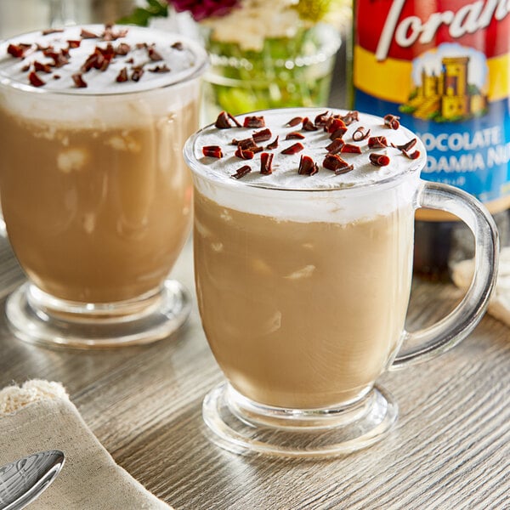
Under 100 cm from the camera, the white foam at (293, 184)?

yes

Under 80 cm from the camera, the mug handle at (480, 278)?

yes

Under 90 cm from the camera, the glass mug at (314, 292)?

yes

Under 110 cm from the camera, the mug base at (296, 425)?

yes

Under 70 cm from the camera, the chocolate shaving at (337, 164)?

yes

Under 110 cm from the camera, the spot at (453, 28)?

yes

